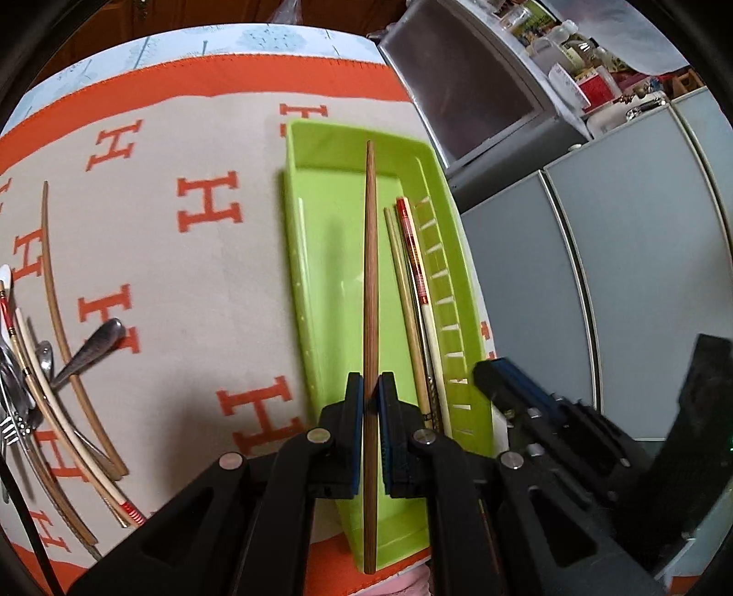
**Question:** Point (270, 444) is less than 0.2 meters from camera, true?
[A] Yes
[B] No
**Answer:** A

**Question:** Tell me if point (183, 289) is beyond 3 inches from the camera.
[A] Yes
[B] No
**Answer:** A

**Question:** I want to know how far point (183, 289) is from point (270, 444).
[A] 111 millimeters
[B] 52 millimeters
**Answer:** A

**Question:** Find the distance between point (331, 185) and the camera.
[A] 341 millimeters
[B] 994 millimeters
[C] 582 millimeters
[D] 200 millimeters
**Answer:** D

